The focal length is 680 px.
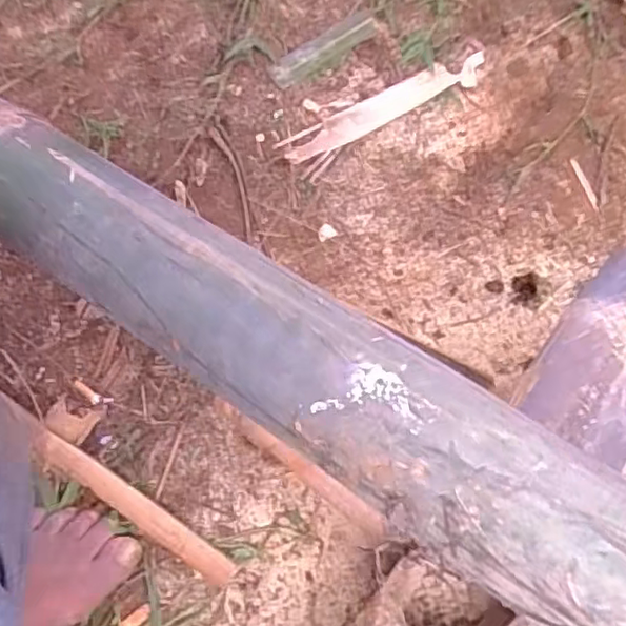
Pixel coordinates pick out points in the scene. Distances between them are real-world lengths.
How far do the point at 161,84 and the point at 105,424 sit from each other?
39.5cm

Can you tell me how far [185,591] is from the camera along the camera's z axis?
58.9cm

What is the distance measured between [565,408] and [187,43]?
59.8 cm

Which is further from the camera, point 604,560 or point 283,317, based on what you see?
point 283,317

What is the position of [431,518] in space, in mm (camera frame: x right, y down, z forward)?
(57, 99, 327)

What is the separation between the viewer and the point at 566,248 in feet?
2.287

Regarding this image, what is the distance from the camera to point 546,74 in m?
0.779

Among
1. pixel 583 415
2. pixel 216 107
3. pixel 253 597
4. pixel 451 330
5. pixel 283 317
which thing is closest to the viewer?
pixel 283 317

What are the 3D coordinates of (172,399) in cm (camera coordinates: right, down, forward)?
(-13.4, 8.2, 64.8)

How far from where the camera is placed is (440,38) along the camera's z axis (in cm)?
80.2

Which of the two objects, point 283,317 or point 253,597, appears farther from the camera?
point 253,597

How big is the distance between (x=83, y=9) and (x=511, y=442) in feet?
2.492

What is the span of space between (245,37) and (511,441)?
2.075 feet

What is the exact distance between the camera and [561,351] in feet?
1.615

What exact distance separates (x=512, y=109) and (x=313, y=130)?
8.97 inches

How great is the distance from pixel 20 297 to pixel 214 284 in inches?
16.24

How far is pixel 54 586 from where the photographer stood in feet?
1.898

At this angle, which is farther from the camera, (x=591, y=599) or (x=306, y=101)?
(x=306, y=101)

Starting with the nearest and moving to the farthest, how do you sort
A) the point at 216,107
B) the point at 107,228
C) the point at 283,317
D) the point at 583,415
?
1. the point at 283,317
2. the point at 107,228
3. the point at 583,415
4. the point at 216,107

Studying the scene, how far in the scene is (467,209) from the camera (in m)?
0.716

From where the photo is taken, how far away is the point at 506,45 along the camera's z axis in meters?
0.798

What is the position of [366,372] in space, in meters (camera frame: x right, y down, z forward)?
(0.027, 0.030, 0.345)

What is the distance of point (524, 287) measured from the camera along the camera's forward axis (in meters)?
0.677
